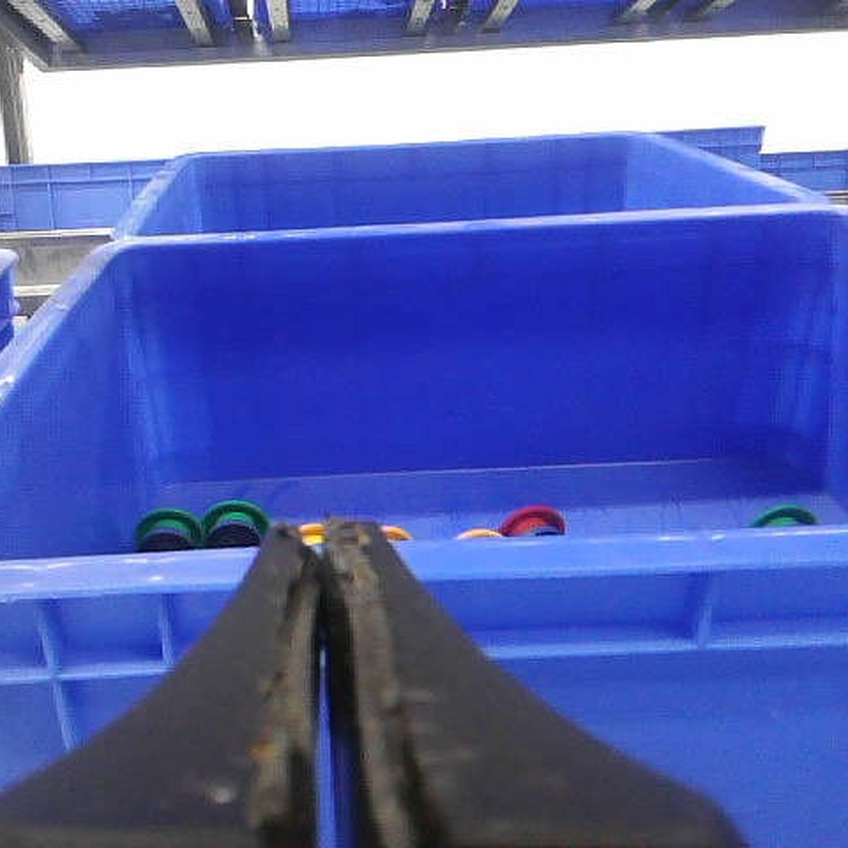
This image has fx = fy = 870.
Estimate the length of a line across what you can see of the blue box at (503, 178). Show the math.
Physical span ≈ 43.0 cm
Edge pixels: (140, 197), (740, 167)
Span in pixels = √((740 - 140)² + (197 - 167)²) = 601 px
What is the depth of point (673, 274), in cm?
49.8
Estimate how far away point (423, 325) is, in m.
0.51
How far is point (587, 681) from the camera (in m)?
0.23
